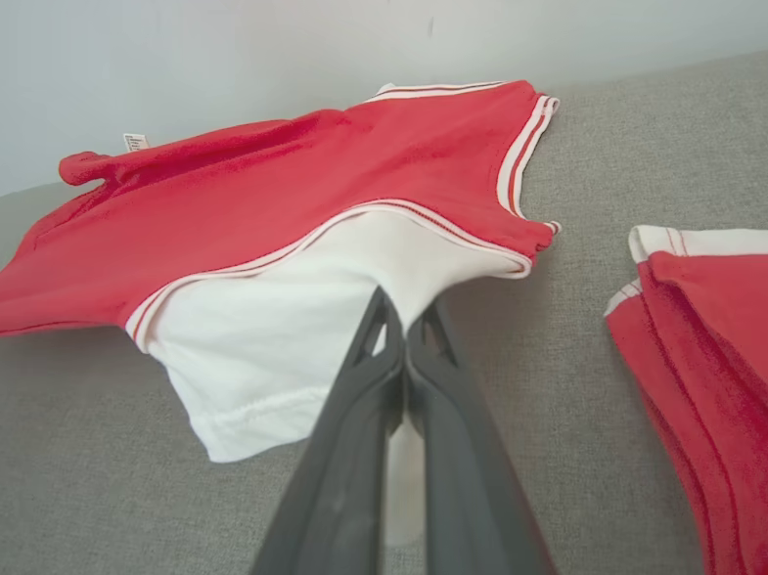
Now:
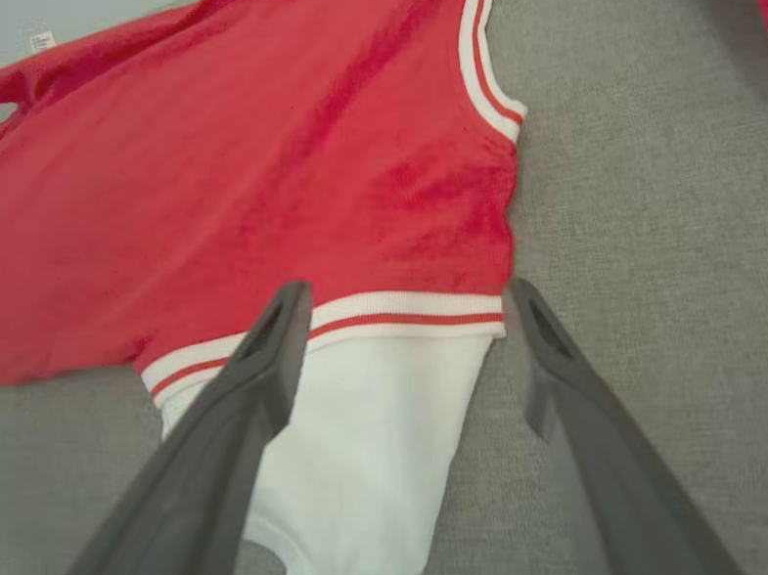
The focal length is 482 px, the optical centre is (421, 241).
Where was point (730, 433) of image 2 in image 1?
out of view
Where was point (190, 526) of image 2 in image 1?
on the gripper
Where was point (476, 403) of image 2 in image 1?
out of view
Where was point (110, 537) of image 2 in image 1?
on the gripper
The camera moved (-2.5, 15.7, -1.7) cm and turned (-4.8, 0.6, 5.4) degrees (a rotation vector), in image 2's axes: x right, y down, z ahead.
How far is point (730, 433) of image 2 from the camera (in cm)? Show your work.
In image 1: out of view, so can't triangulate
Depth ≈ 14.1 cm
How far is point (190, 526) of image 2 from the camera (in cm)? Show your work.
In image 1: it moves with the camera, so can't triangulate
Depth ≈ 5.9 cm
